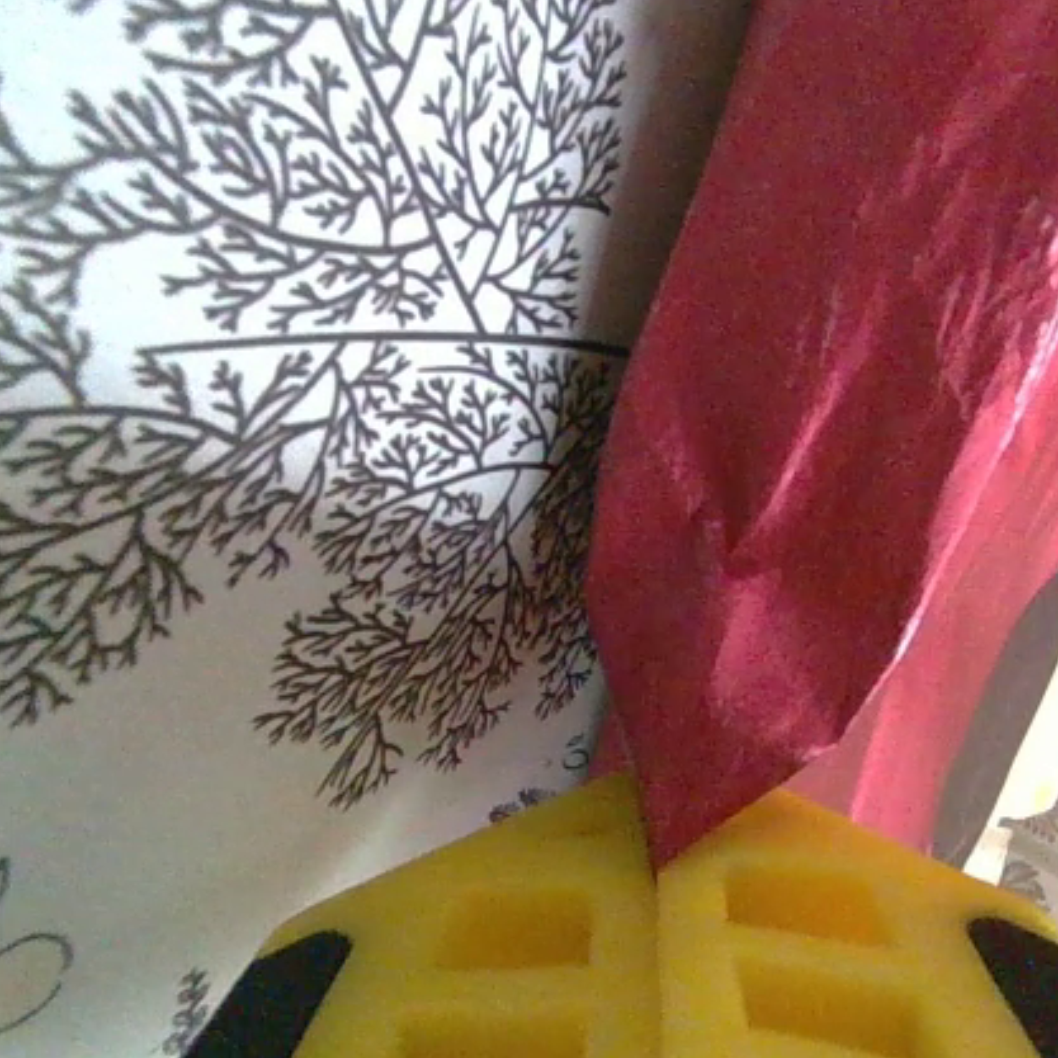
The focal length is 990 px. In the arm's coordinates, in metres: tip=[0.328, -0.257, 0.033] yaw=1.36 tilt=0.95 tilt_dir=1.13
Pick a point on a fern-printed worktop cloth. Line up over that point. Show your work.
Fern-printed worktop cloth: pixel (260, 171)
Where the gripper would land: (518, 727)
Offset right in the picture ~ -0.014 m
Offset up in the picture ~ 0.064 m
Picture right, in the arm's axes = (cos(yaw), sin(yaw)) = (cos(1.36), sin(1.36)) = (0.209, 0.978)
Picture up, in the arm's axes = (-sin(yaw), cos(yaw)) = (-0.978, 0.209)
Move = offset right * picture right + offset up * picture up = -0.014 * (0.209, 0.978) + 0.064 * (-0.978, 0.209) = (-0.066, 0.000) m
Target = tip + move = (0.328, -0.257) + (-0.066, 0.000) = (0.262, -0.257) m
Distance to move = sqrt((-0.066)**2 + 0.000**2) = 0.066 m
Lined up before the move (within 0.02 m)? 0.066 >= 0.02, so no
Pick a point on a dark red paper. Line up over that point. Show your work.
Dark red paper: pixel (1031, 64)
Where the gripper would land: (518, 727)
Offset right in the picture ~ 0.027 m
Offset up in the picture ~ 0.064 m
Picture right, in the arm's axes = (cos(yaw), sin(yaw)) = (cos(1.36), sin(1.36)) = (0.209, 0.978)
Picture up, in the arm's axes = (-sin(yaw), cos(yaw)) = (-0.978, 0.209)
Move = offset right * picture right + offset up * picture up = 0.027 * (0.209, 0.978) + 0.064 * (-0.978, 0.209) = (-0.057, 0.040) m
Target = tip + move = (0.328, -0.257) + (-0.057, 0.040) = (0.271, -0.217) m
Distance to move = sqrt((-0.057)**2 + 0.040**2) = 0.070 m
Lined up before the move (within 0.02 m)? 0.070 >= 0.02, so no
